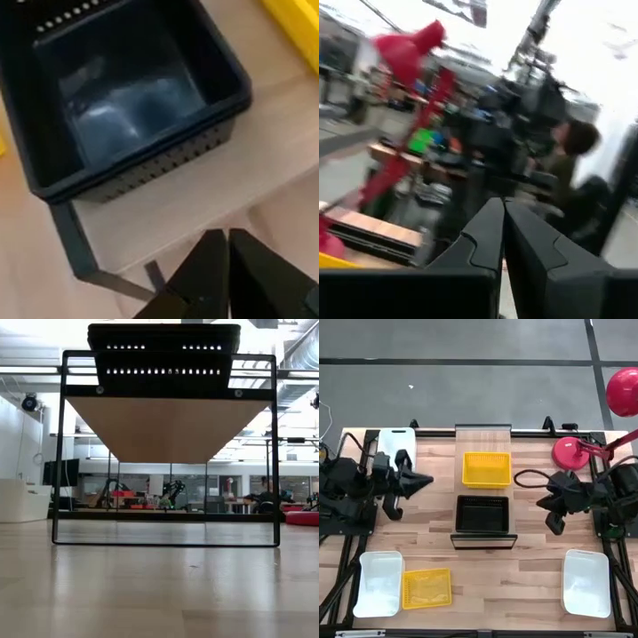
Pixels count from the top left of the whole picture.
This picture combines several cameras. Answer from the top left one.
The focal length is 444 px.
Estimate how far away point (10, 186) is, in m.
0.468
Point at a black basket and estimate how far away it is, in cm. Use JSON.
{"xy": [106, 63], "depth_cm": 28.7}
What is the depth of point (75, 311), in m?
0.401
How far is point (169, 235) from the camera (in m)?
0.254
